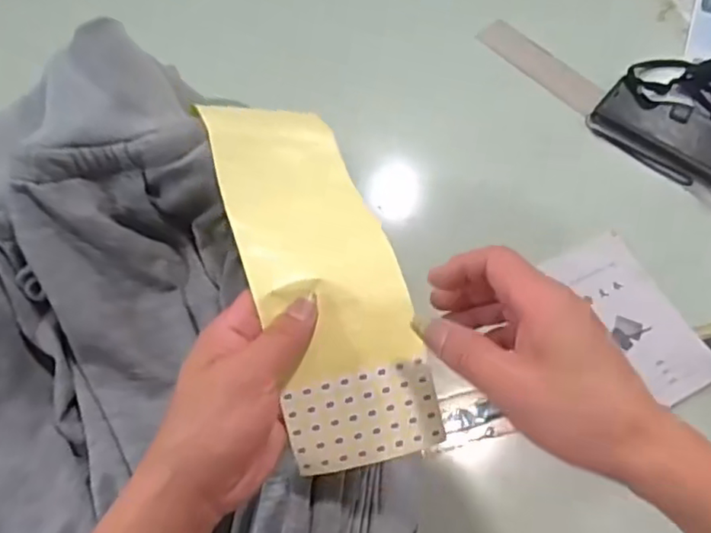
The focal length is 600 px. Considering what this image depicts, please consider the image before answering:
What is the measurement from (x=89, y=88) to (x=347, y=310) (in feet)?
0.69

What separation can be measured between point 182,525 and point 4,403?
0.19m

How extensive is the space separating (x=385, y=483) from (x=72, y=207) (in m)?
0.29

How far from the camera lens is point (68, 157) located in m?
0.39

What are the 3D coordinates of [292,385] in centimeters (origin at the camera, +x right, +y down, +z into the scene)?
(-3.7, 7.0, 35.9)

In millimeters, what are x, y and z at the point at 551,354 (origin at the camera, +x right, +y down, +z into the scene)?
(94, 42, 284)

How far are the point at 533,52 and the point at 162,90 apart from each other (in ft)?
1.90

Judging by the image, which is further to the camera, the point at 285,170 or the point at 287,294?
the point at 285,170

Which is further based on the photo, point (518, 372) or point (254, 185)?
point (254, 185)

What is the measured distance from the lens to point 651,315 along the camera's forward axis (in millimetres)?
609

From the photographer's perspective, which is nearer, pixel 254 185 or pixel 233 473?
pixel 233 473

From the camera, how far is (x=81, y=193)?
40.0cm

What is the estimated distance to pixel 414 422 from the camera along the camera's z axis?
14.17 inches

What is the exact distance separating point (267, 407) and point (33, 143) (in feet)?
0.74

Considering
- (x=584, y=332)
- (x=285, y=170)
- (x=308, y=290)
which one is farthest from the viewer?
(x=285, y=170)

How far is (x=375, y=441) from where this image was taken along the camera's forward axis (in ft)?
1.18

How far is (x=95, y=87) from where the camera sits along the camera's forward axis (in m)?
0.39

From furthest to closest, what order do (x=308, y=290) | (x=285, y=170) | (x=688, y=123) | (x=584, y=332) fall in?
(x=688, y=123), (x=285, y=170), (x=308, y=290), (x=584, y=332)

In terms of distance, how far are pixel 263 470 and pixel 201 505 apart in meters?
0.04

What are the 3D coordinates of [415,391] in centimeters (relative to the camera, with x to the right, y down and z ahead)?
(3.6, 7.6, 36.1)

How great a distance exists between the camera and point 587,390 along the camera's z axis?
0.28 metres

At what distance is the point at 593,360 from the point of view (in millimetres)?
277

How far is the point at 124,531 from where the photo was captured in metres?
0.29
